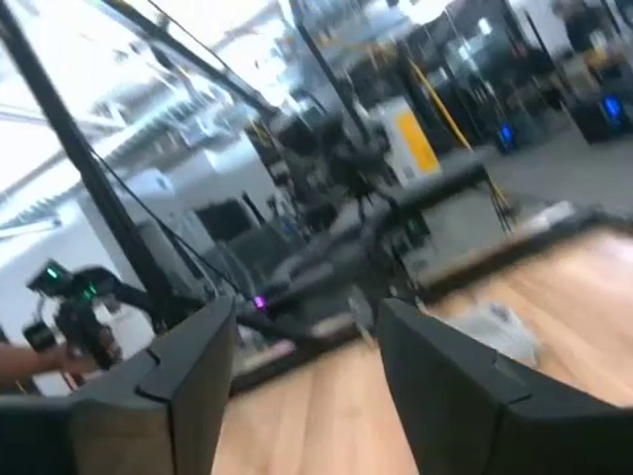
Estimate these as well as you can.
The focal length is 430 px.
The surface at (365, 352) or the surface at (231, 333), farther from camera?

the surface at (365, 352)

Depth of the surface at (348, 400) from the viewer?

roughly 601 mm

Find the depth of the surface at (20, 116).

roughly 2650 mm

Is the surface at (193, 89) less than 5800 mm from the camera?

yes

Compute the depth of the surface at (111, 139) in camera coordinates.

roughly 3579 mm

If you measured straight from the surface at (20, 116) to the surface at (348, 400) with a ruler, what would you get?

roughly 3052 mm

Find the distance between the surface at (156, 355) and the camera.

roughly 69 mm

